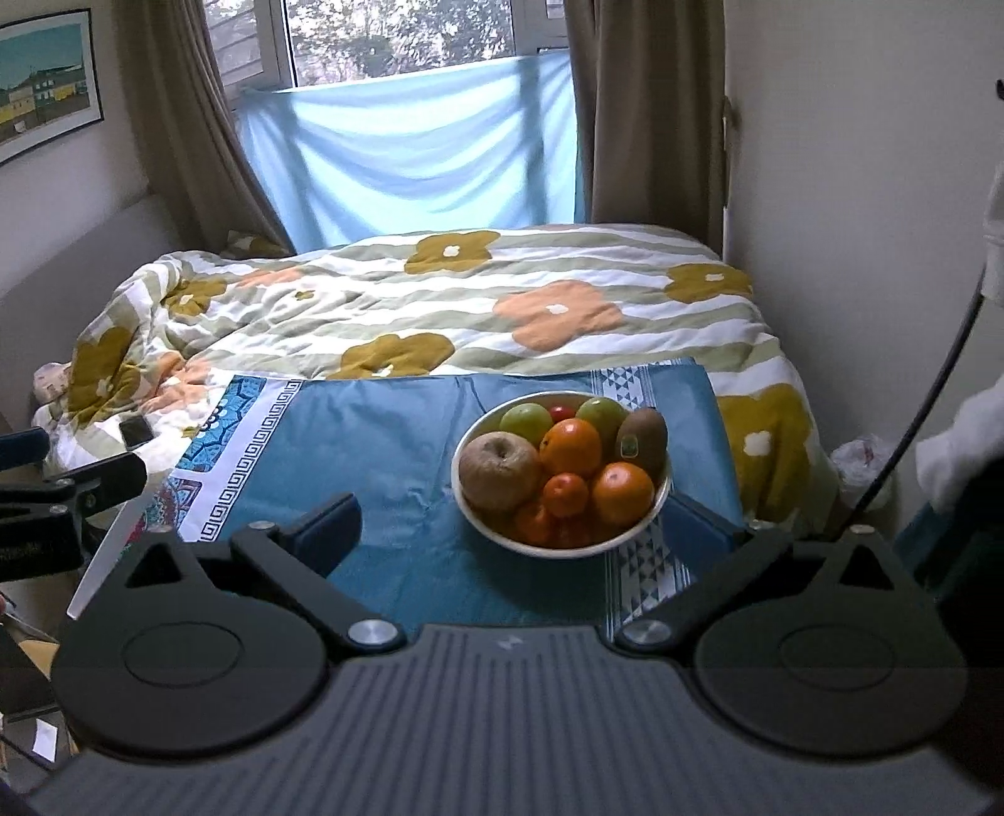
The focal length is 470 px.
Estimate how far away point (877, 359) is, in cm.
72.5
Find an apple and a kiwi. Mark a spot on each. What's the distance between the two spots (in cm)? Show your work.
Apple: pixel (500, 466), depth ~ 37.5 cm
Kiwi: pixel (643, 437), depth ~ 40.0 cm
Difference across the image ~ 12.7 cm
Depth difference = 40.0 - 37.5 = 2.5 cm
Straight-line distance = sqrt(difference across the image**2 + depth difference**2) = sqrt(12.7**2 + 2.5**2) = 12.9 cm
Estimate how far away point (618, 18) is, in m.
1.078
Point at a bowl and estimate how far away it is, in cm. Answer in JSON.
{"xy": [549, 398], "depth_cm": 49.2}
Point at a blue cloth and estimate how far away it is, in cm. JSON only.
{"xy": [475, 145], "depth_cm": 155.2}
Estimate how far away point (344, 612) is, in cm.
6.2
